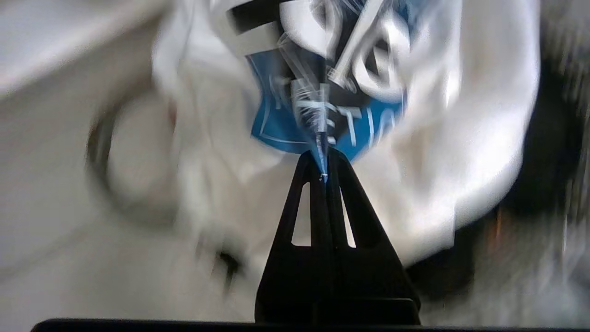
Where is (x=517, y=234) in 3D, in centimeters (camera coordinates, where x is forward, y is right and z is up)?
(27.6, 21.1, -6.1)

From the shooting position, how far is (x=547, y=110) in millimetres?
251

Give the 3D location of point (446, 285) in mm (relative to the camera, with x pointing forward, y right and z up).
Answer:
(281, 147, -111)

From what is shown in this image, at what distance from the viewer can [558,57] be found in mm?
249

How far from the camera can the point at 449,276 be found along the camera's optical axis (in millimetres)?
281

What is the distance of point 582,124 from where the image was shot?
25.3 cm

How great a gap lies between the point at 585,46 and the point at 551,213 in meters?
0.143

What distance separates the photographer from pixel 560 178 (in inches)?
10.46

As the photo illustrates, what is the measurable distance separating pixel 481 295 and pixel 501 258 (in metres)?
0.040

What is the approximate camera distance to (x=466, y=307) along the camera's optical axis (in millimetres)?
280

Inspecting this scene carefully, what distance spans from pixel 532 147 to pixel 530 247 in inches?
3.75

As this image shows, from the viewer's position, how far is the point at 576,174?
0.262 m

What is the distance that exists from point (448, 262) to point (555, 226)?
100 mm

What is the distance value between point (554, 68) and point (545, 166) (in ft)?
0.277

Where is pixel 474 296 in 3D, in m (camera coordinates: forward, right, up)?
(0.281, 0.174, -0.122)

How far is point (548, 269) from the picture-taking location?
0.882ft

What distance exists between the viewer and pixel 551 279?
10.52 inches

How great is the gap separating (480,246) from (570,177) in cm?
9.9
